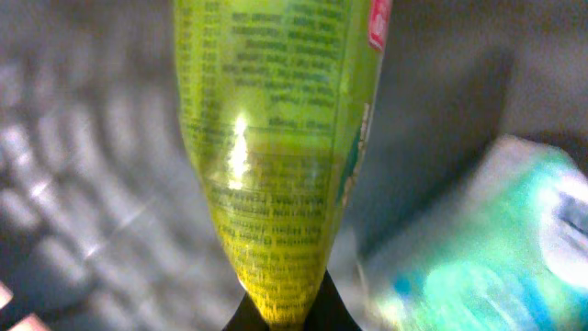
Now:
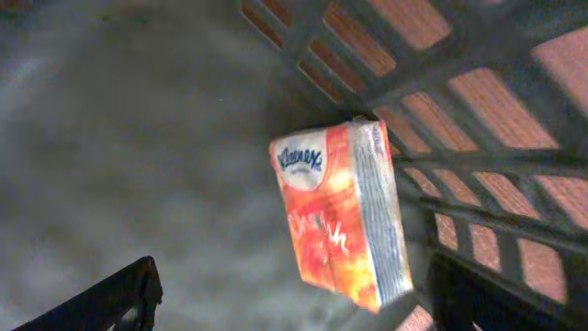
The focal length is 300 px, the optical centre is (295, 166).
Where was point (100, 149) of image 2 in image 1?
out of view
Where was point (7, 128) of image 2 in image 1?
out of view
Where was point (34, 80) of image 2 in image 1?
out of view
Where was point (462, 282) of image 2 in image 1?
on the gripper
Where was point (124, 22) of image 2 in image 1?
out of view
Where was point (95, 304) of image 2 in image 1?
on the gripper
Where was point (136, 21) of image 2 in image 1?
out of view
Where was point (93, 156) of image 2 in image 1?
out of view
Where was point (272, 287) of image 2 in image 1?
out of view
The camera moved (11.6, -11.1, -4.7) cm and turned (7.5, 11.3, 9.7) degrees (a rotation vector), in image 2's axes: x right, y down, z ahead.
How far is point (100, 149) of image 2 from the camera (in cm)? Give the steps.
Same point in image 1: out of view, so can't triangulate
Depth by eye ~ 16.6 cm
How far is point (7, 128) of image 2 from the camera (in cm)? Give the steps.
Same point in image 1: out of view, so can't triangulate
Depth by eye ~ 15.8 cm
